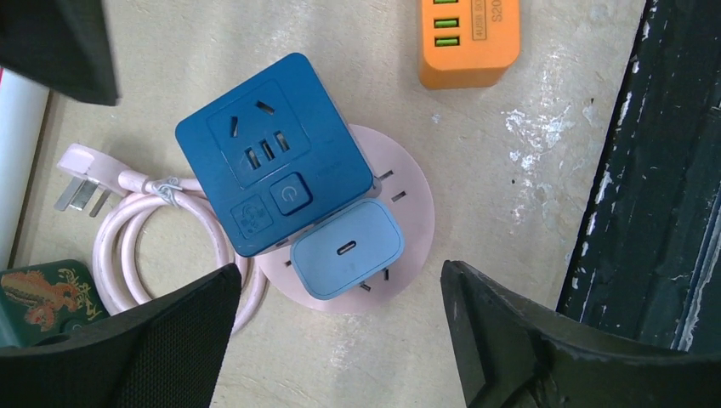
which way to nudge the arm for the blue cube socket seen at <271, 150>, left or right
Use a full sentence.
In the photo, the blue cube socket seen at <271, 150> is found to the left of the gripper.
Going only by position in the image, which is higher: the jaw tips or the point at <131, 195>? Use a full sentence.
The point at <131, 195> is higher in the image.
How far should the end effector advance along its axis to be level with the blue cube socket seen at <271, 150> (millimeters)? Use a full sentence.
To be level with the blue cube socket seen at <271, 150>, the gripper must still advance 24 mm.
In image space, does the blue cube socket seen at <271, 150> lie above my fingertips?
Yes.
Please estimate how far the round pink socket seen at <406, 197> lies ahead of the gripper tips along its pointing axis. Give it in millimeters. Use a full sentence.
Along the tool axis, the round pink socket seen at <406, 197> sits beyond the tool tip by 52 mm.
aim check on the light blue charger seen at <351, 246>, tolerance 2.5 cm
yes
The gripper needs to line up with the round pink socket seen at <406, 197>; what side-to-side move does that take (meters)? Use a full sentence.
The TCP must translate sideways to align with the round pink socket seen at <406, 197>, by 0.030 m to the right.
